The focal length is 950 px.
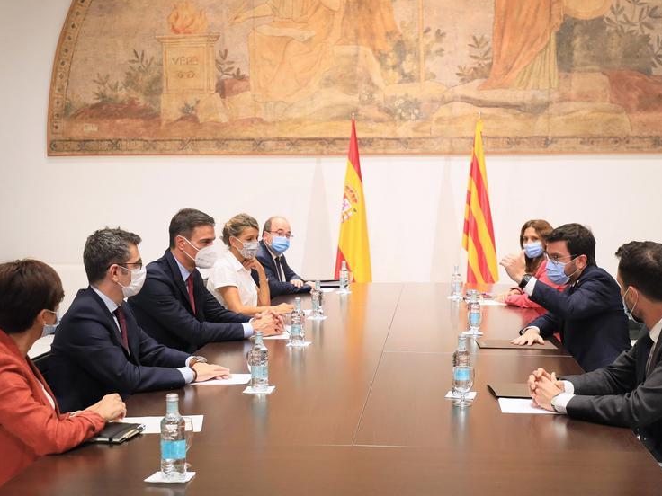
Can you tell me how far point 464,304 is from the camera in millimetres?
6665

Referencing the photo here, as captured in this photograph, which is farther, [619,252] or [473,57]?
[473,57]

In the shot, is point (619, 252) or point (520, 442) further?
point (619, 252)

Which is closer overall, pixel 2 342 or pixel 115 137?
pixel 2 342

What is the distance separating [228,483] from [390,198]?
8.22m

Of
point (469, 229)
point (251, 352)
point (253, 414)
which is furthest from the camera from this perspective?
point (469, 229)

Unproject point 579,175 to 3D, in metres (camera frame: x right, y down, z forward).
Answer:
(2.66, -0.77, 10.24)

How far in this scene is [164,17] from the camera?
10619 mm

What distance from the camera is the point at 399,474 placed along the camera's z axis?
254 centimetres

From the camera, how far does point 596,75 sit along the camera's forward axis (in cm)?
1014

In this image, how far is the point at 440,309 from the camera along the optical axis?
652 cm

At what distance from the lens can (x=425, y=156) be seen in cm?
1046

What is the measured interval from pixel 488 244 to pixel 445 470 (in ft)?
24.9

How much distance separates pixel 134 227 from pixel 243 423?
7941 millimetres

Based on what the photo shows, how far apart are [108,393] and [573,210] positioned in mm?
7468

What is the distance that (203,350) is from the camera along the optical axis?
470 centimetres

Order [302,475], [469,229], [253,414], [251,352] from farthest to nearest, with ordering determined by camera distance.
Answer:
[469,229], [251,352], [253,414], [302,475]

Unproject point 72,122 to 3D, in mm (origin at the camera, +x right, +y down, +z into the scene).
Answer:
(-2889, -1400, 10742)

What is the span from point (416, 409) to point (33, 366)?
51.5 inches

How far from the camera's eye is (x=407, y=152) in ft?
34.3

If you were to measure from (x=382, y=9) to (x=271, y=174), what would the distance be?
7.08 ft

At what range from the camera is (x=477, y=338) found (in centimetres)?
503

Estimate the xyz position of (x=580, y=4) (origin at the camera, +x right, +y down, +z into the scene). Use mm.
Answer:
(2631, -2561, 10141)
